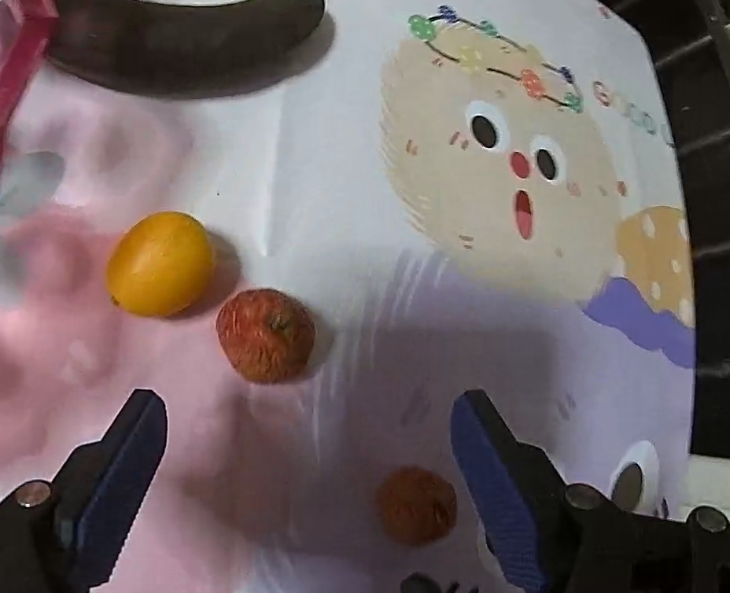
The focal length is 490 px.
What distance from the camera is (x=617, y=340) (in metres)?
0.26

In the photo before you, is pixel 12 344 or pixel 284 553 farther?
pixel 284 553

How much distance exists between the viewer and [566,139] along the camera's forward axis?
0.870 feet

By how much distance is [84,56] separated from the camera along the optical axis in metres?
0.13

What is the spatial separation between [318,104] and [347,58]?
0.03 metres

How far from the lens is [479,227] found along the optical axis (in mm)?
223

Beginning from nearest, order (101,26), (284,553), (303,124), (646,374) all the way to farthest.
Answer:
(101,26)
(284,553)
(303,124)
(646,374)

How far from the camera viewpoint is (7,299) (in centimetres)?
13.3

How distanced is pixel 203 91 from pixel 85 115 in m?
0.05

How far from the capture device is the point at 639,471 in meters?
0.27

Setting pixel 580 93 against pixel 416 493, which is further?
pixel 580 93

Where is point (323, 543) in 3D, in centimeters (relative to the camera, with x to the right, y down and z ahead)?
(-1.4, 9.8, 17.3)

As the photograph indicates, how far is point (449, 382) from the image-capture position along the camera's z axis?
206 millimetres

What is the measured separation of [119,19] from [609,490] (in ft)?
1.11

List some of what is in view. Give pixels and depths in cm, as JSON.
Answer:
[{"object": "dark long fruit", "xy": [189, 48], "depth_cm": 14.8}]

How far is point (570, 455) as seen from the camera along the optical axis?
0.24m

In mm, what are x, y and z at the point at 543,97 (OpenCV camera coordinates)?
(111, -117, 262)

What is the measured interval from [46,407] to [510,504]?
0.476 feet
